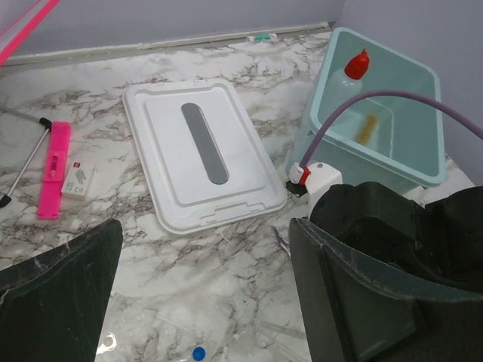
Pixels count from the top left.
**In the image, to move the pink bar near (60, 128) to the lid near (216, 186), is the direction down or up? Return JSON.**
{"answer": "down"}

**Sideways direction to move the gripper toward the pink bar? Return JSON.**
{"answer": "left"}

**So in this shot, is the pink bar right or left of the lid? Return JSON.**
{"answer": "left"}

